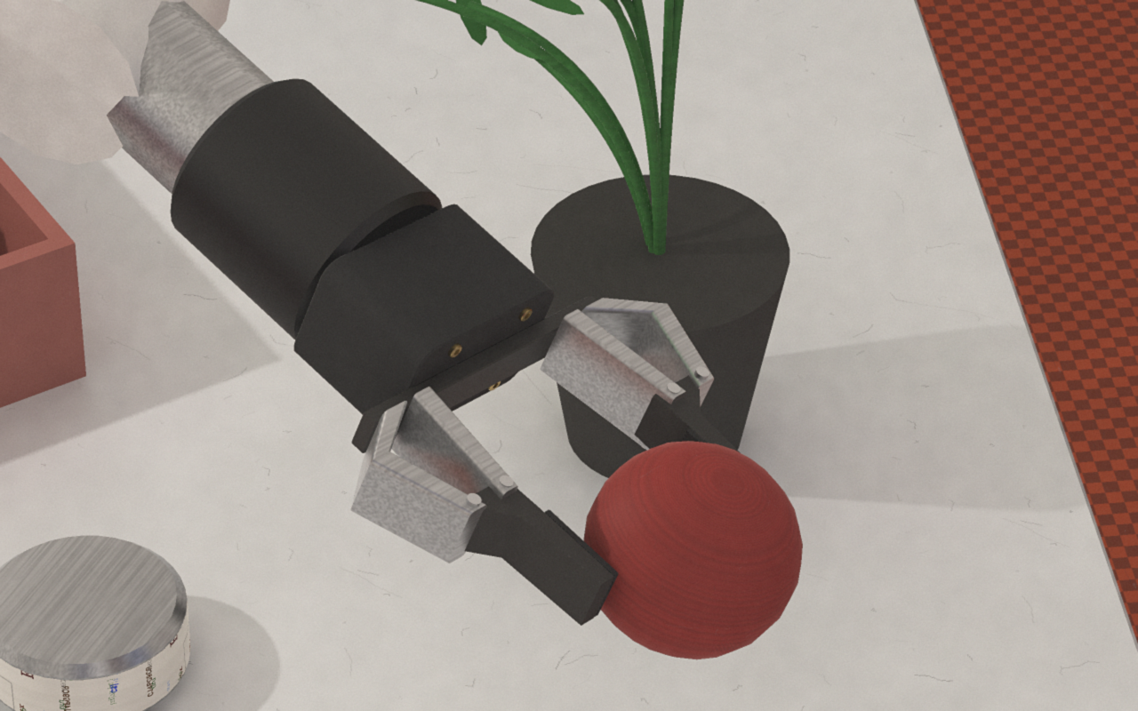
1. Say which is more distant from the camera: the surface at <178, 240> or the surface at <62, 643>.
the surface at <178, 240>
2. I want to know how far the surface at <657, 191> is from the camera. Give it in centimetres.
165 cm
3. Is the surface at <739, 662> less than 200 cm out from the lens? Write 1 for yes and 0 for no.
1
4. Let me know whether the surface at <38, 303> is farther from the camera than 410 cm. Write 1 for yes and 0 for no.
0
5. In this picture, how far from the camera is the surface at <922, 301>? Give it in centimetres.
182 cm
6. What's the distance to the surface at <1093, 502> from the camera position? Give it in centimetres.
276 cm
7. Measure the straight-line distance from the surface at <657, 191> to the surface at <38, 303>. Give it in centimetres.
28 cm
